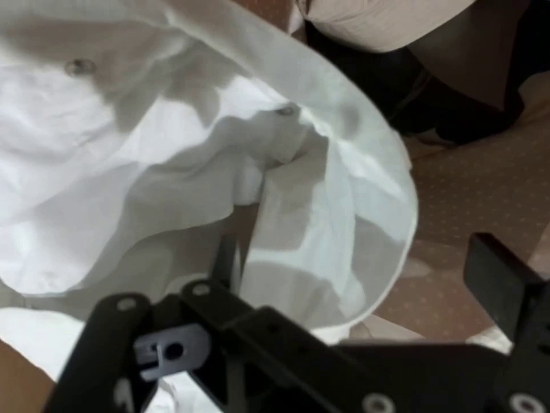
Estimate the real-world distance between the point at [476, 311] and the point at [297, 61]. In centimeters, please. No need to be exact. 27 cm
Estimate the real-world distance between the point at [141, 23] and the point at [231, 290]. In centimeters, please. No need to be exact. 10 cm
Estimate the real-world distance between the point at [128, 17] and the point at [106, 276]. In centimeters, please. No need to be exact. 13 cm
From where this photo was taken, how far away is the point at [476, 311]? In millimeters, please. 324 mm
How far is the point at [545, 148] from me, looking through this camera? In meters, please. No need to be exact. 0.40 m
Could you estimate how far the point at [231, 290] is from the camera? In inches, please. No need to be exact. 5 in
